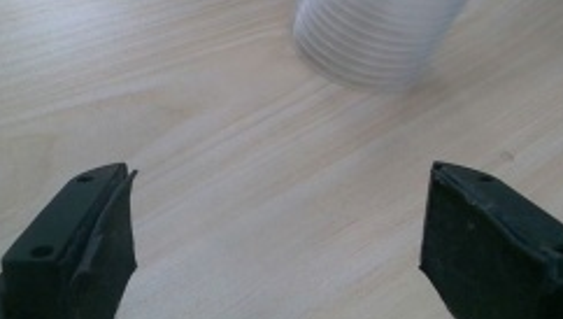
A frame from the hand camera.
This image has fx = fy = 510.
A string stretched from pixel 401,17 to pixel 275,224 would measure 104 mm.
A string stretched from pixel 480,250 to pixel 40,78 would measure 179 mm.
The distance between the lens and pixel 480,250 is 86 mm.
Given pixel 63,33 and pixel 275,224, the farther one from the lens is pixel 63,33.
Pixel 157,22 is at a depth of 237 mm.
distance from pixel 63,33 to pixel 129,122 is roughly 58 mm
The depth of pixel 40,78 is 198 mm.
